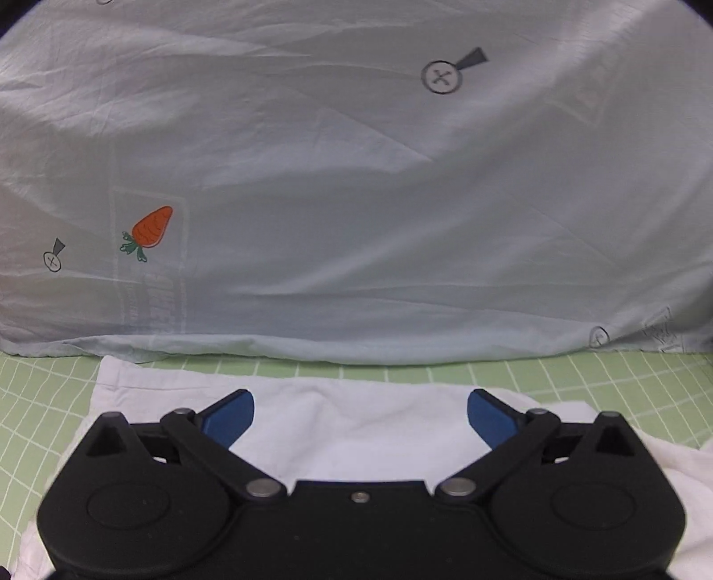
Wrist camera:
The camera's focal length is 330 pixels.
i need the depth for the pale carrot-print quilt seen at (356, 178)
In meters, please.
0.228m

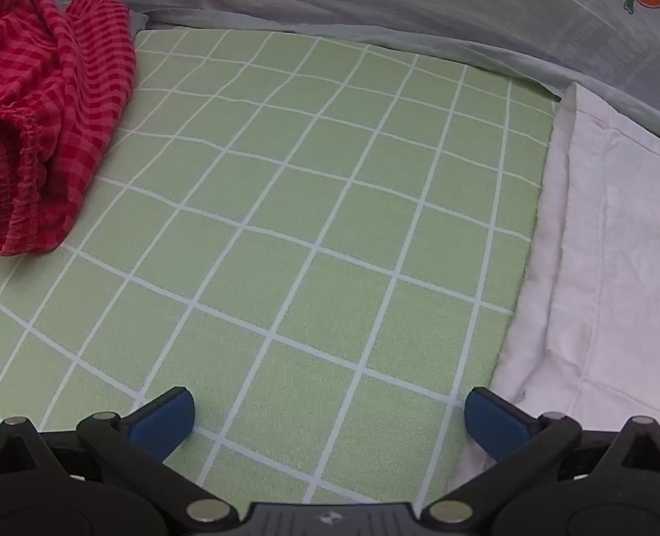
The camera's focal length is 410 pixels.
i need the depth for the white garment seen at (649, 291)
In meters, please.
0.174m

